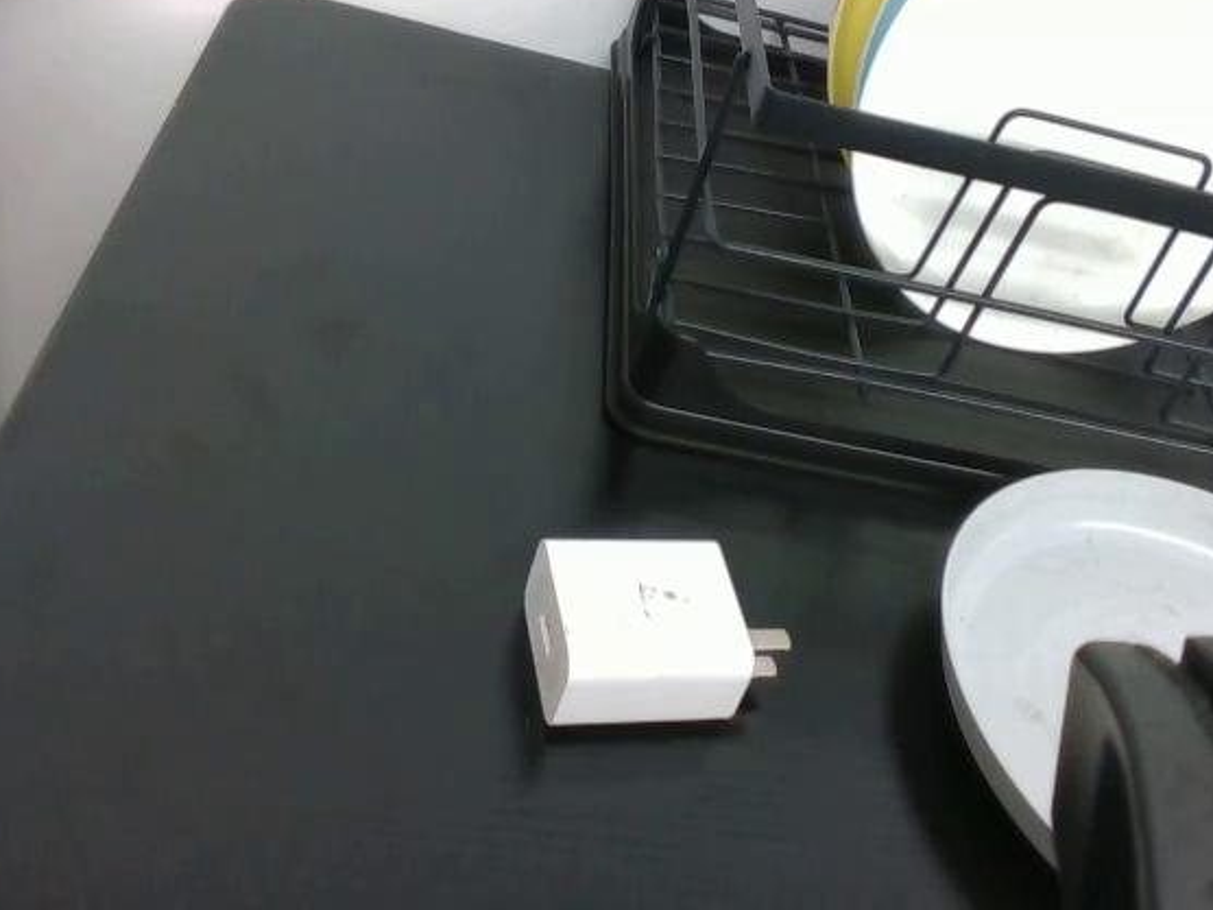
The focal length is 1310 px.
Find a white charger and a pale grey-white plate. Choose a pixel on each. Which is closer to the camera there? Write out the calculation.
White charger: pixel (638, 631), depth ≈ 36.4 cm
Pale grey-white plate: pixel (1155, 616), depth ≈ 46.2 cm
Compare the depths: 36.4 < 46.2
Closer to the camera: white charger
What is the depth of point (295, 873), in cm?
31.7
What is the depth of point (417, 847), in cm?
33.0
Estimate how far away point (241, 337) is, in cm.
45.8
